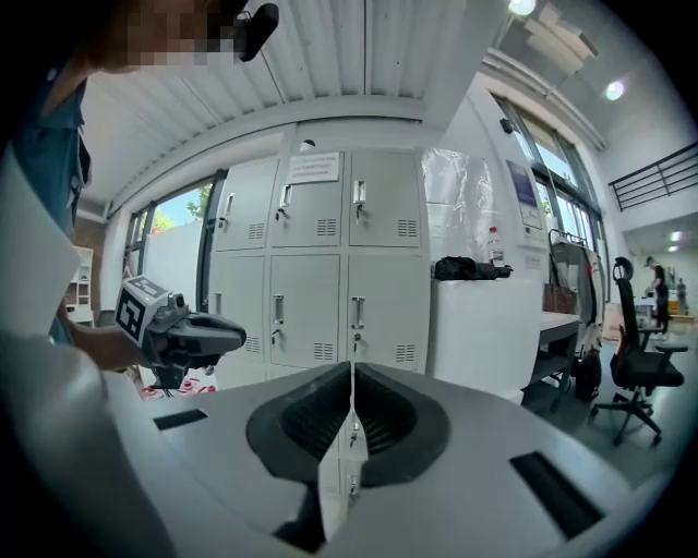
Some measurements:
Q: The point at (218, 150) and the locker door near (384, 300): which of them is farther from the lens?
A: the point at (218, 150)
Q: The upright handle near (359, 313) to the locker door near (384, 300), how far (cm)?
A: That's roughly 10.0 centimetres.
Q: What is the distance between the camera and the upright handle near (359, 313) (cm)?
A: It's about 57.2 centimetres away.
Q: Of the point at (217, 348) and the point at (474, 293), which one is farther from the camera?
A: The farther one is the point at (474, 293).
Q: Determine whether the point at (480, 380) is positioned at a distance of less than 20 centimetres from the camera.
A: no
Q: For this image, is the point at (470, 294) less than 100 centimetres away from the camera?
A: yes
Q: Can you tell if the point at (378, 305) is more than 40 centimetres away from the camera?
A: yes
Q: Is the point at (226, 150) at less than 50 centimetres from the camera?
A: no
